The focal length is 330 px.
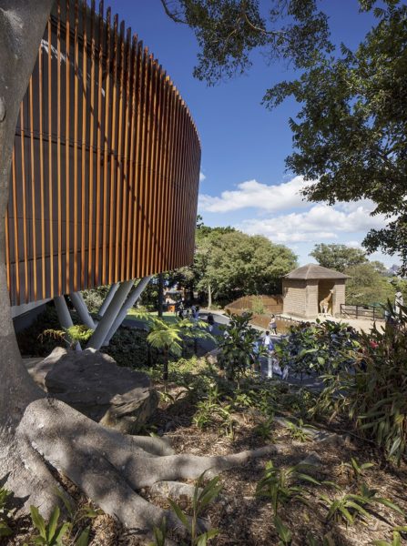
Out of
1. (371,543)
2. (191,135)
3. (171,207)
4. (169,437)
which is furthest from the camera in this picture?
(191,135)

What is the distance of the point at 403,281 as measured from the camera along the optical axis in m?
23.1

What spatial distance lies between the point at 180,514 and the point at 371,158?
11.9 meters

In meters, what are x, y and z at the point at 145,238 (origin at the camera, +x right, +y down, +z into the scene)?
(-1.33, -0.78, 7.57)

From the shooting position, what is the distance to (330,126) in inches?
429

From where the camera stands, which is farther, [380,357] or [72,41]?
[72,41]

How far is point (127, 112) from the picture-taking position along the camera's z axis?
6703 mm

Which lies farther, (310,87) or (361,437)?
(310,87)

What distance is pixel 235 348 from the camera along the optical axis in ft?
22.4

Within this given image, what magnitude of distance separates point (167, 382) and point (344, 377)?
10.6 feet

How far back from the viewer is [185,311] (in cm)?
3059

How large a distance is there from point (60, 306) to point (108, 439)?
31.8ft

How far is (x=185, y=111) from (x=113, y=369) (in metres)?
7.95

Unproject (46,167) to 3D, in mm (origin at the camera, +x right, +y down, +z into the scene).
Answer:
(-2452, -1646, 5207)

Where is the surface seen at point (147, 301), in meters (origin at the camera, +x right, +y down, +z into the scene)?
(-6.62, 3.36, 39.00)

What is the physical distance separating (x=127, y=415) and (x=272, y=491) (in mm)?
1777

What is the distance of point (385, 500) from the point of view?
9.07 feet

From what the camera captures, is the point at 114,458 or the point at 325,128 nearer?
the point at 114,458

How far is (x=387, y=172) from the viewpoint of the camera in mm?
11000

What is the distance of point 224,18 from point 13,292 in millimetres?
8473

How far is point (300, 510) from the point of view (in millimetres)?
2732

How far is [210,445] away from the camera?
3844mm

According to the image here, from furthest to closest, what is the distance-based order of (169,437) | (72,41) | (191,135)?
(191,135) > (72,41) > (169,437)
